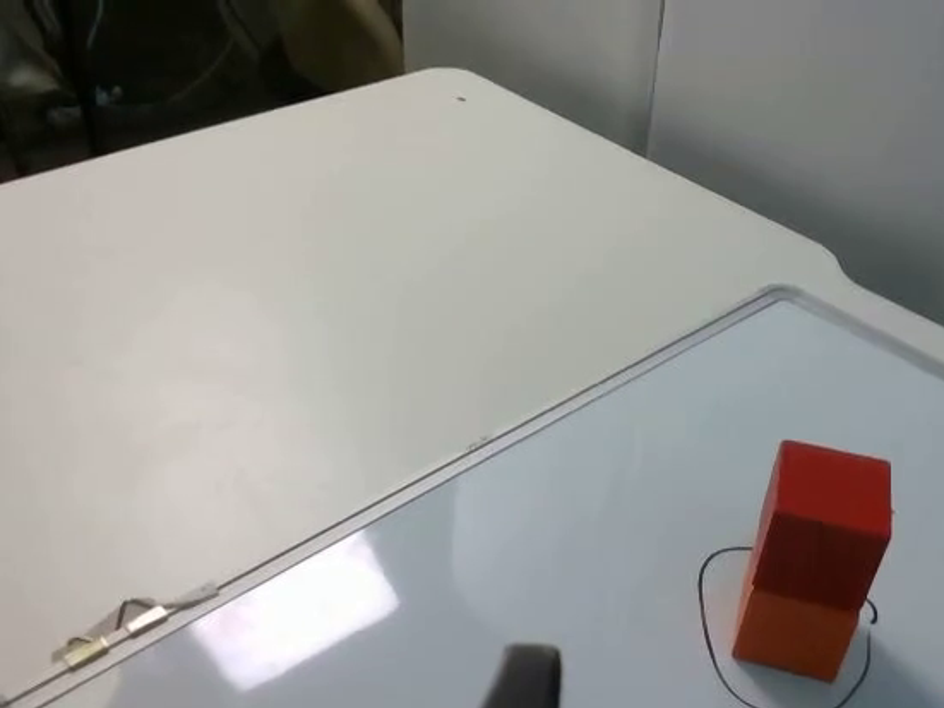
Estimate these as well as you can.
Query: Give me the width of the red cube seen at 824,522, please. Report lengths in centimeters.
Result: The red cube seen at 824,522: about 5.1 cm.
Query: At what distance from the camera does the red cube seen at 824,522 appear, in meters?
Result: Estimated at 0.440 m.
